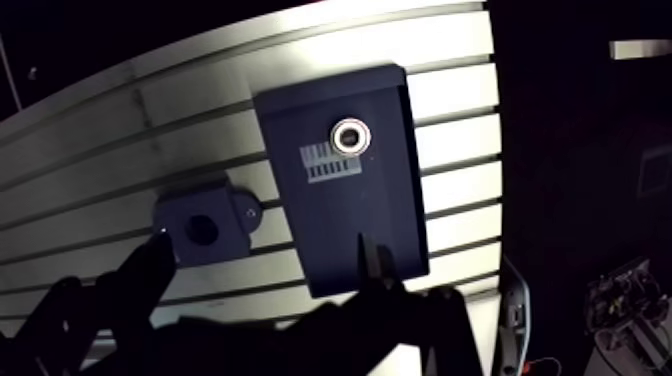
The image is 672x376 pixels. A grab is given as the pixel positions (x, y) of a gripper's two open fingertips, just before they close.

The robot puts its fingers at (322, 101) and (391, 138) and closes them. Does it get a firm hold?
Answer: No

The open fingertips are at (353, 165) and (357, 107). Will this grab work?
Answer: Yes

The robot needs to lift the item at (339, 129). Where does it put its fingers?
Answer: [[318, 143], [381, 130]]

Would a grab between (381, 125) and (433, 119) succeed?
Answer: Yes

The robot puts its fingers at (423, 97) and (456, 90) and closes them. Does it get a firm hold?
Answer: No

